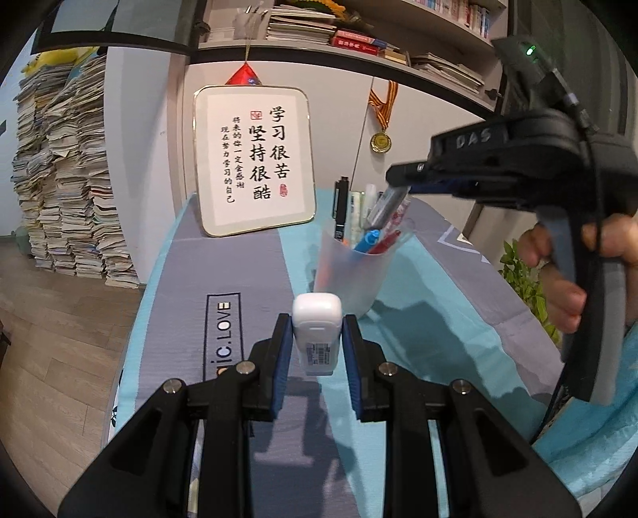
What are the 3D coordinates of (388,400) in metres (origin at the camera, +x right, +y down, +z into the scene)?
(0.021, 0.044, 0.065)

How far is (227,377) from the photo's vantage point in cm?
6.9

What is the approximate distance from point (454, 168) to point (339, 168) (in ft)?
2.037

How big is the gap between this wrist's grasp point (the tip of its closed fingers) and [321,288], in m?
0.123

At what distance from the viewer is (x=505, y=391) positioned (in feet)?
0.632

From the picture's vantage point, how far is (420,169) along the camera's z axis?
5.88 inches

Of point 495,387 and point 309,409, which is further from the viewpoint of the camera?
point 495,387

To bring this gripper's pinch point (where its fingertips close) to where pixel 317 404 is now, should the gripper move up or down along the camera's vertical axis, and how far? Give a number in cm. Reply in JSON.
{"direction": "down", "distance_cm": 8.6}

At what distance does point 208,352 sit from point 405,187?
22.5 cm

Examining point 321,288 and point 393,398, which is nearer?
point 393,398

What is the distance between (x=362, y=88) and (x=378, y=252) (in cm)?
58.0

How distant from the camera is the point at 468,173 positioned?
11.4 centimetres

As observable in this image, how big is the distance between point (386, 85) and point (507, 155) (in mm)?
651

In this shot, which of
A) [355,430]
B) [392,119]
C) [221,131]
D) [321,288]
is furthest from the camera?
[392,119]

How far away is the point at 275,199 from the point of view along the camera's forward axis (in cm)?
37.3

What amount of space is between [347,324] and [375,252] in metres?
0.107

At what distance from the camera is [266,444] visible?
0.145 meters

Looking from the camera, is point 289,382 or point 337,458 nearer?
point 337,458

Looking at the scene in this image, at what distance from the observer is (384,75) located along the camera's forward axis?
0.539m

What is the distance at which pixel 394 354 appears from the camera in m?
0.232

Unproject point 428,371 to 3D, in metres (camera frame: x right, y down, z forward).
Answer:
(0.112, 0.115, 0.218)

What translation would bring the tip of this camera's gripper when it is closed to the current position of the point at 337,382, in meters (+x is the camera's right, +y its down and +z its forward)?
(0.016, 0.075, 0.070)

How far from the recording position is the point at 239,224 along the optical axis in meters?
0.352

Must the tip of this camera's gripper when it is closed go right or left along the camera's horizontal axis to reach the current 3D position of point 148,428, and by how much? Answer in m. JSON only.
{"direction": "left", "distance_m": 0.048}

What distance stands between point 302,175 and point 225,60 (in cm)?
45.5

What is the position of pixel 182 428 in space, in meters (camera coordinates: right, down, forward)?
(-0.039, 0.048, 0.049)

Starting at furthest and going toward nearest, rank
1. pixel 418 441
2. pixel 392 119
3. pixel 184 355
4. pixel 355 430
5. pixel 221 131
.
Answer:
pixel 392 119 → pixel 221 131 → pixel 184 355 → pixel 355 430 → pixel 418 441
